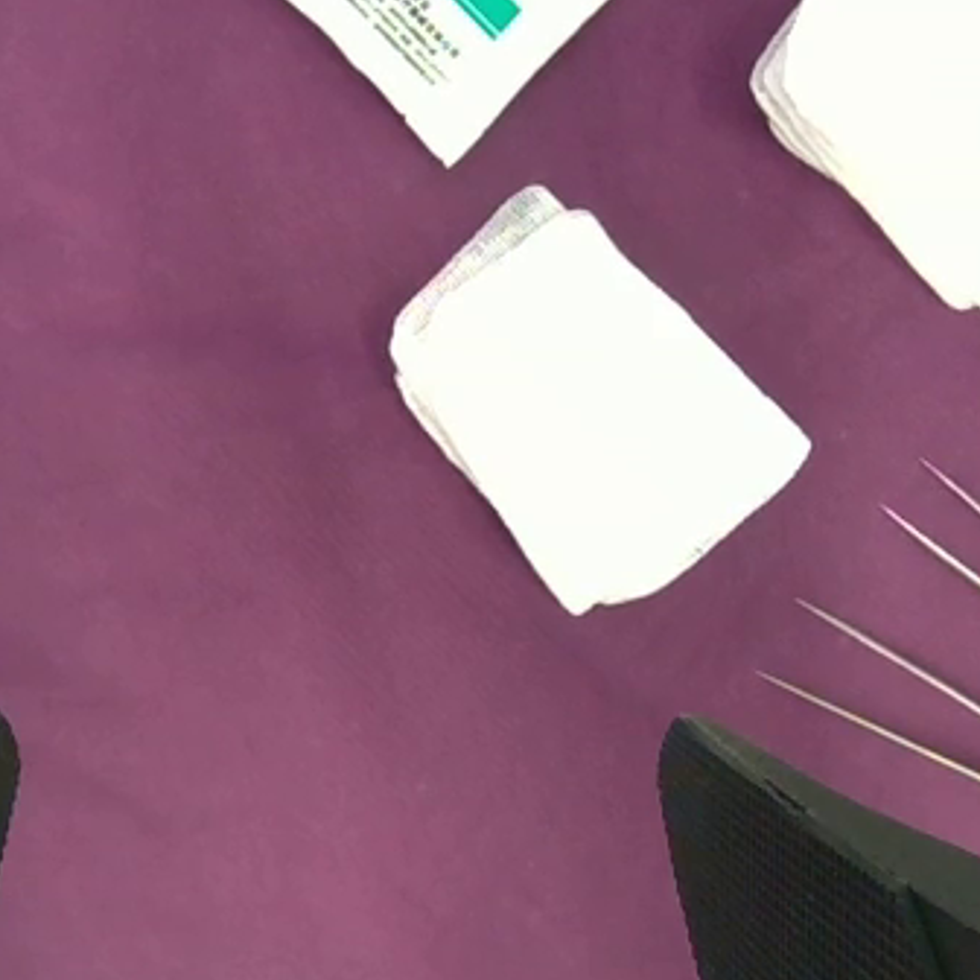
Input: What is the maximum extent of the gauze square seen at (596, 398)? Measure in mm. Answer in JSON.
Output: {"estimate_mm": 75}
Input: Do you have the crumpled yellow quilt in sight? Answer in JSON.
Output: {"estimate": false}
